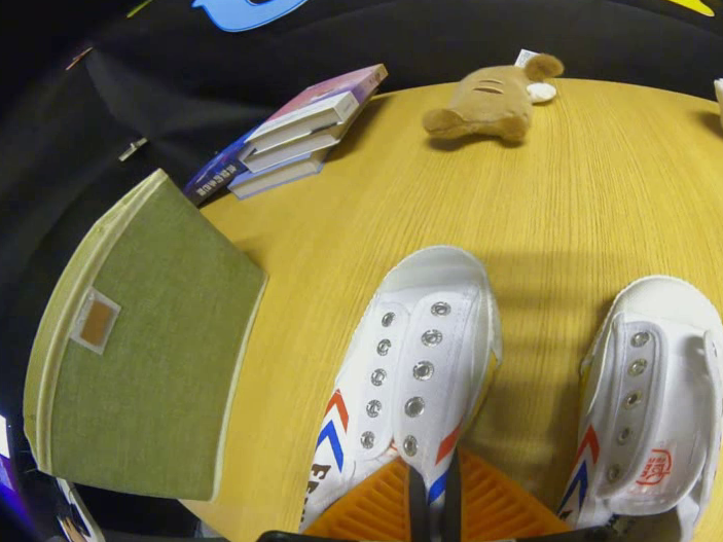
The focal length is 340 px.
The distance from the camera to the green fabric storage box seen at (152,349) is 22.5 centimetres.
The distance from the camera to pixel (644,392) is 9.3 centimetres.
The distance from the camera to the brown plush toy seen at (493,102) is 31.7 centimetres.
The distance from the camera to the wooden table seen at (595,194) is 23.4 centimetres.
